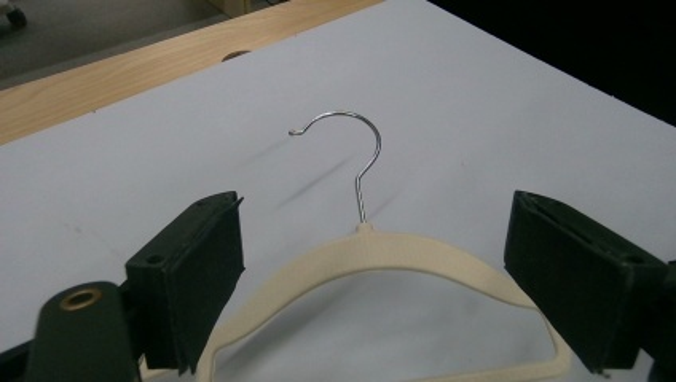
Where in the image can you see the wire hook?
(378, 142)

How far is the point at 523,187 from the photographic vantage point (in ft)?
0.86

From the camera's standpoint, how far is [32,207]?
207mm

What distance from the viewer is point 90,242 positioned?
19.7cm

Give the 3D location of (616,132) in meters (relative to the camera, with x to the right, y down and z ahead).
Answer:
(0.256, -0.053, 0.314)

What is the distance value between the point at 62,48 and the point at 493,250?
1.61 metres

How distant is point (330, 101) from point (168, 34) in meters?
1.40

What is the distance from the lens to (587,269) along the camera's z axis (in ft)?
0.23

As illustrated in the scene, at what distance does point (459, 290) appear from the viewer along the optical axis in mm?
204

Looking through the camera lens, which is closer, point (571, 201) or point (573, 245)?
point (573, 245)

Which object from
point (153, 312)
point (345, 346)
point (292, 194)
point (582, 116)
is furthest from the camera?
point (582, 116)

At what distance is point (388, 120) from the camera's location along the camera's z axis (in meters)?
0.29

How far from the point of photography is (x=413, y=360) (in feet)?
0.58

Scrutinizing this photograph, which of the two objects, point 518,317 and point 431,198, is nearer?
point 518,317

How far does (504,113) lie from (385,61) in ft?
0.41

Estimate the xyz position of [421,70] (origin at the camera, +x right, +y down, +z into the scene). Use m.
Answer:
(0.084, -0.119, 0.343)

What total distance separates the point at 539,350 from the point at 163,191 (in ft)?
0.80

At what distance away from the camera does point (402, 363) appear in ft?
0.58
